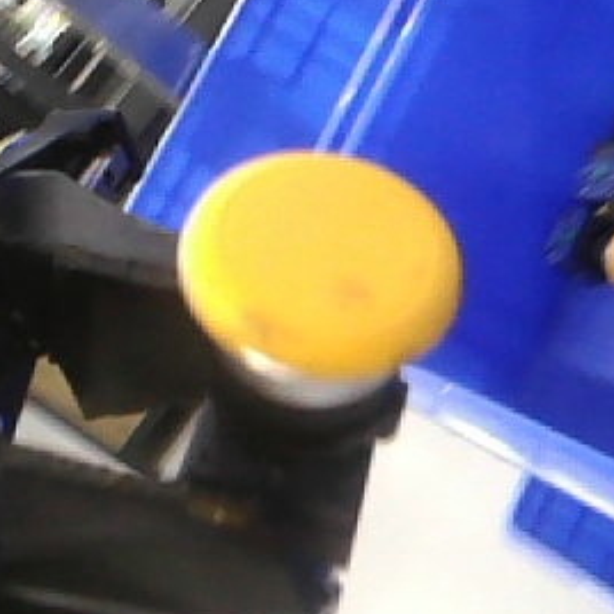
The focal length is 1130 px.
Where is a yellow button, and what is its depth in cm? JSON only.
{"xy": [319, 264], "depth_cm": 14.4}
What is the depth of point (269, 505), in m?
0.177
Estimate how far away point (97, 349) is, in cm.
21.8
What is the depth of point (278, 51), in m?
1.050
